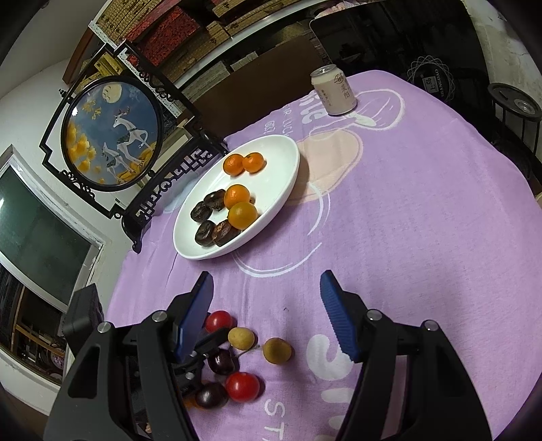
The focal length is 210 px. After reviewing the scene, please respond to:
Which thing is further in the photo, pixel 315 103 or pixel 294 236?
pixel 315 103

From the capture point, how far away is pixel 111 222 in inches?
45.71

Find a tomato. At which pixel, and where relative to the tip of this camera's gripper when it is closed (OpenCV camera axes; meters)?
(242,387), offset (-0.023, 0.104, 0.006)

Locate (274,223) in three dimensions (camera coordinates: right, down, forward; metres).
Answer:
(0.007, 0.002, 0.269)

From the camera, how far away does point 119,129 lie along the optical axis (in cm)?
37.7

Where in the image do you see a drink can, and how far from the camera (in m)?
[334,90], 0.298 m

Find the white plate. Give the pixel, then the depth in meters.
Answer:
(288,149), 0.312 meters

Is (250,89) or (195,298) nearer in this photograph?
(195,298)

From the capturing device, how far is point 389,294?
14.0 centimetres

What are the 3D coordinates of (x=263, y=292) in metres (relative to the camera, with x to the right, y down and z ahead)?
(-0.006, 0.077, 0.216)

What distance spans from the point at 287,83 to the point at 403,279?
3.485 ft

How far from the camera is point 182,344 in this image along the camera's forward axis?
0.222ft

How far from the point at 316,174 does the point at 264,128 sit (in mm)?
280

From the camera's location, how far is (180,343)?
0.220 ft

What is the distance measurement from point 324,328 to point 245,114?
115.4cm

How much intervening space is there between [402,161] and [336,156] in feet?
0.323

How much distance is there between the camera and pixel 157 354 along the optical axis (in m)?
0.054

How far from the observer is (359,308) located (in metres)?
0.083

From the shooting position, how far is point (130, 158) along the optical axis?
1.426 ft

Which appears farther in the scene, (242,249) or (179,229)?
(179,229)
